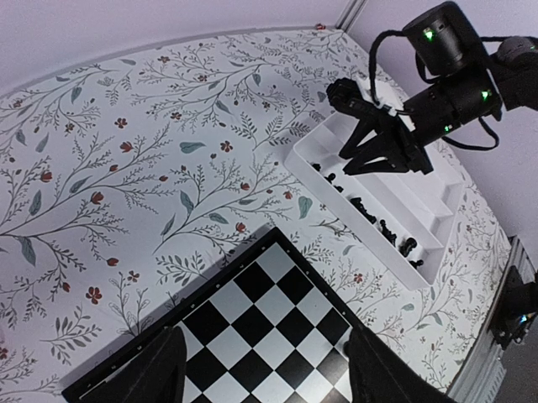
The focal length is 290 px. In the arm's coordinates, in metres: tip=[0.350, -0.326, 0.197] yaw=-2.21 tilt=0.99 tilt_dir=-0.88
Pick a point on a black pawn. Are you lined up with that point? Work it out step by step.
Black pawn: at (409, 243)
Going straight down, the gripper lands at: (204, 339)
Gap right in the picture ≈ 0.277 m
Gap up in the picture ≈ 0.121 m
Picture right, in the arm's axes = (cos(yaw), sin(yaw)) = (cos(-2.21), sin(-2.21)) = (-0.597, -0.803)
Picture up, in the arm's axes = (-sin(yaw), cos(yaw)) = (0.803, -0.597)
Move = gap right * picture right + gap up * picture up = 0.277 * (-0.597, -0.803) + 0.121 * (0.803, -0.597) = (-0.068, -0.295) m
Target = tip + move = (0.350, -0.326) + (-0.068, -0.295) = (0.282, -0.621) m
Distance to move = sqrt((-0.068)^2 + (-0.295)^2) = 0.303 m
Lined up (within 0.02 m)? 0.303 >= 0.02, so no
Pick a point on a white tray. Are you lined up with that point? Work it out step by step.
White tray: at (434, 203)
Going straight down, the gripper lands at: (204, 339)
Gap right in the picture ≈ 0.353 m
Gap up in the picture ≈ 0.194 m
Picture right, in the arm's axes = (cos(yaw), sin(yaw)) = (cos(-2.21), sin(-2.21)) = (-0.597, -0.803)
Picture up, in the arm's axes = (-sin(yaw), cos(yaw)) = (0.803, -0.597)
Move = gap right * picture right + gap up * picture up = 0.353 * (-0.597, -0.803) + 0.194 * (0.803, -0.597) = (-0.055, -0.399) m
Target = tip + move = (0.350, -0.326) + (-0.055, -0.399) = (0.295, -0.725) m
Distance to move = sqrt((-0.055)^2 + (-0.399)^2) = 0.403 m
Lined up (within 0.02 m)? 0.403 >= 0.02, so no
